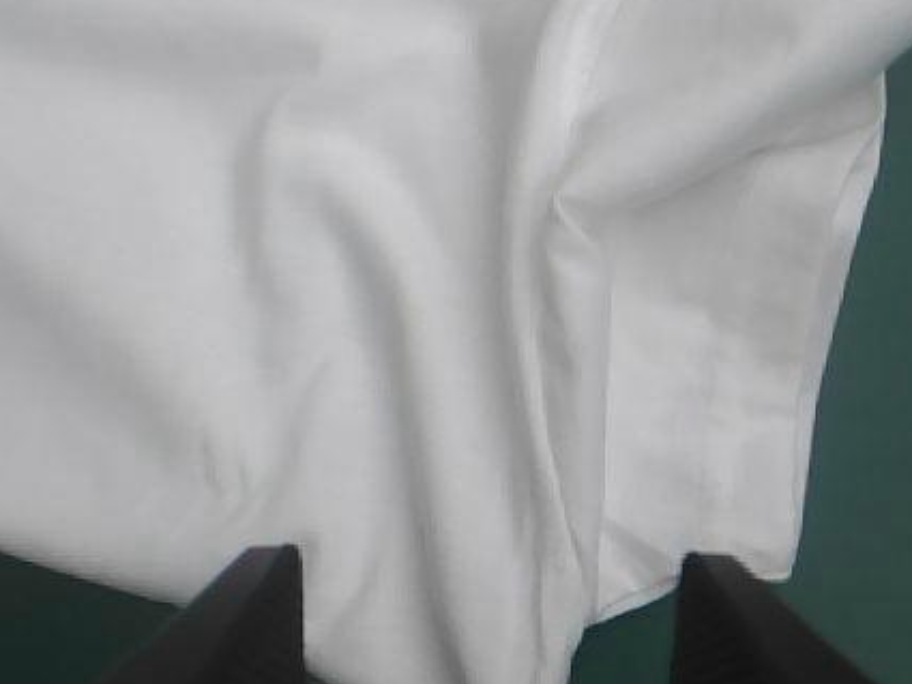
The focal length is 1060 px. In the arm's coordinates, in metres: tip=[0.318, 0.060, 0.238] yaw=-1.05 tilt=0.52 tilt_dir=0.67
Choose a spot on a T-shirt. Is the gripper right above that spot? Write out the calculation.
T-shirt: pixel (385, 226)
Going straight down, the gripper lands at: (522, 563)
Offset right in the image ≈ -0.039 m
Offset up in the image ≈ 0.089 m
Image right, in the arm's axes = (cos(yaw), sin(yaw)) = (cos(-1.05), sin(-1.05)) = (0.498, -0.867)
Image up, in the arm's axes = (-sin(yaw), cos(yaw)) = (0.867, 0.498)
Move = offset right * image right + offset up * image up = -0.039 * (0.498, -0.867) + 0.089 * (0.867, 0.498) = (0.058, 0.078) m
New position = tip + move = (0.318, 0.060) + (0.058, 0.078) = (0.376, 0.138) m
Length of the move = sqrt(0.058^2 + 0.078^2) = 0.097 m
Lined up (within 0.02 m)? 0.097 >= 0.02, so no
